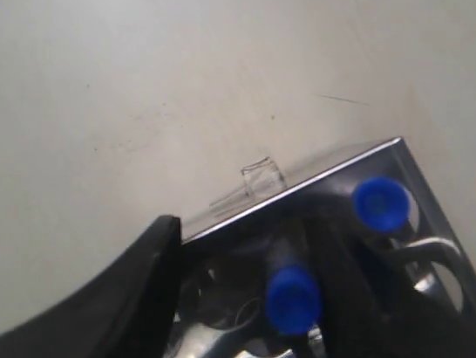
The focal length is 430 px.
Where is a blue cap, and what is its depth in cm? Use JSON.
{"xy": [292, 306], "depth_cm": 8.9}
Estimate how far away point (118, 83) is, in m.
0.22
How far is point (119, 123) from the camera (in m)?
0.22
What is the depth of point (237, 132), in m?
0.22
